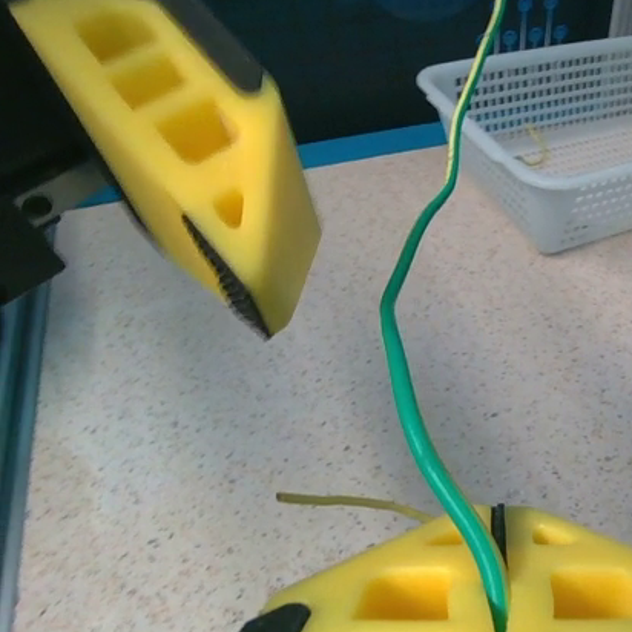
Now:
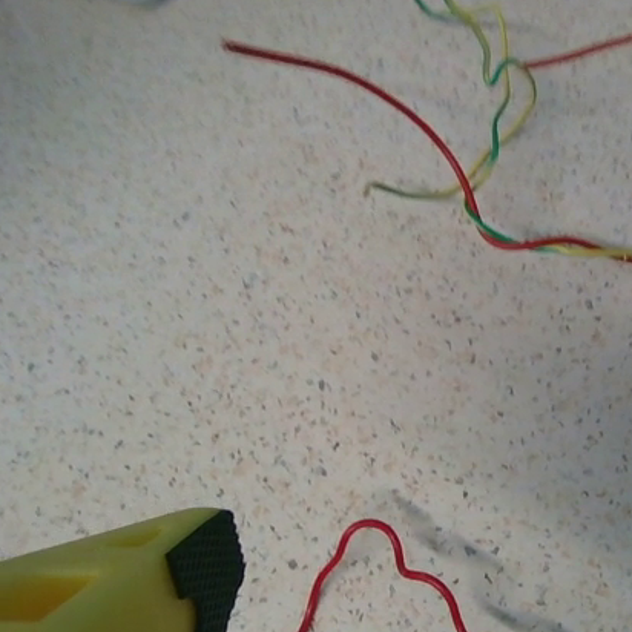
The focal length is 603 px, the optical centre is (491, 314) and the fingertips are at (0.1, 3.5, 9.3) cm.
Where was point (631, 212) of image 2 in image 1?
out of view
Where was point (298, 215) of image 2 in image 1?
[569, 470]
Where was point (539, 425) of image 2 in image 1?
out of view
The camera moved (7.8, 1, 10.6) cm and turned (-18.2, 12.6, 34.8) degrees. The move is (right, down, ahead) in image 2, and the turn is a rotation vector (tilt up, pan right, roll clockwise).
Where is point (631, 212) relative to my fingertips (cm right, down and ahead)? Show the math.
Match in image 1: out of view, so can't triangulate
Depth ≈ 28.2 cm
Right of the camera = (x - centre x) × depth / focal length = (631 - 491) × 28.2 / 603 = 6.5 cm
Down from the camera = (y - centre y) × depth / focal length = (212 - 314) × 28.2 / 603 = -4.8 cm
Offset = (right, down, depth) - fingertips = (6.5, -4.8, 28.2) - (0.1, 3.5, 9.3) = (6.4, -8.3, 18.9) cm
Between the fingers? no
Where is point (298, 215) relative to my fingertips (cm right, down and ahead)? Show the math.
Match in image 1: (569, 470)
Lens distortion: small
Corrected for the turn = (569, 470) rotated by (18.2, -12.6, -34.8) degrees = (459, 254)
Parallax in x = 459 - 298 = 161 px
Pixels from centre = 459 - 491 = -32 px
Depth = (focal length × move right - pixels from centre × move ahead) / parallax = (603 × 7.8 - (-32) × 10.6) / 161 = (4703.4 - (-339.2)) / 161 = 5042.6 / 161 = 31.3 cm
Right of the camera = (x - centre x) × depth / focal length = (298 - 491) × 31.3 / 603 = -10.0 cm
Down from the camera = (y - centre y) × depth / focal length = (215 - 314) × 31.3 / 603 = -5.1 cm
Offset = (right, down, depth) - fingertips = (-10.0, -5.1, 31.3) - (0.1, 3.5, 9.3) = (-10.1, -8.6, 22.0) cm
Between the fingers? no
